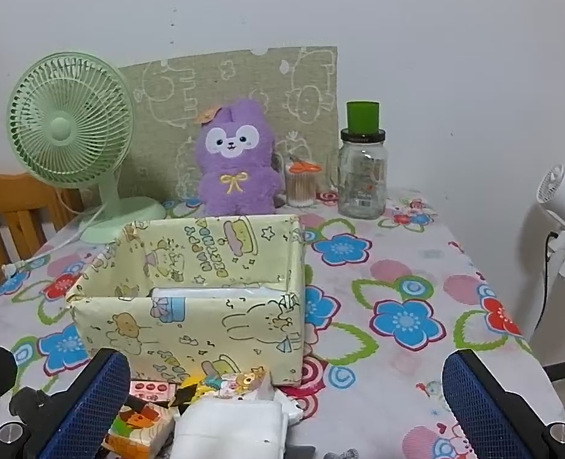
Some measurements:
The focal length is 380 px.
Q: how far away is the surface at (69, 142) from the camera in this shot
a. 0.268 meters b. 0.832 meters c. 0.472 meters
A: c. 0.472 meters
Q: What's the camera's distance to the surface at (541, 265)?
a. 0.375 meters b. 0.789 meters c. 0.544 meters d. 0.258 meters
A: b. 0.789 meters
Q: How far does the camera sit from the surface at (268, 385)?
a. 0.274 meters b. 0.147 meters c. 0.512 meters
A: a. 0.274 meters
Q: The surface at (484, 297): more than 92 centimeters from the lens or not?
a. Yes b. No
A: b. No
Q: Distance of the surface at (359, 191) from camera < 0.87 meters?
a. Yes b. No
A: a. Yes
